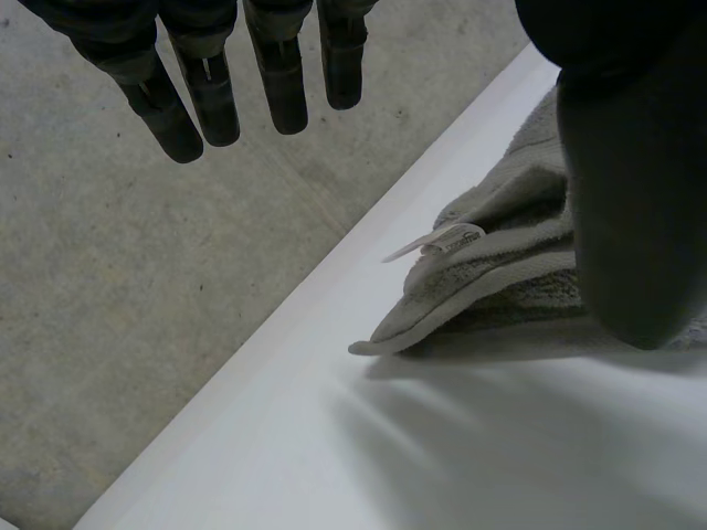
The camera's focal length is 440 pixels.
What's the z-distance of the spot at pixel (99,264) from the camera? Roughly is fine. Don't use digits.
Fifty-six centimetres.
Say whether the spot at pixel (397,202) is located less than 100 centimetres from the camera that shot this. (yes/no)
Yes.
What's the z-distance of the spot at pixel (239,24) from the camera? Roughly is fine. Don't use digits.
Sixty-two centimetres.
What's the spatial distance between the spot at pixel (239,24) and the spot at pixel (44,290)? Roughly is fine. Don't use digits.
Forty-five centimetres.
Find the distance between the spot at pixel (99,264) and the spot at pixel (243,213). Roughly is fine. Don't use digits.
Twenty centimetres.
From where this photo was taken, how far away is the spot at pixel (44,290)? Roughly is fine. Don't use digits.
Fifty-four centimetres.
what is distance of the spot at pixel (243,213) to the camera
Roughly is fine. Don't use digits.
Sixty-three centimetres.
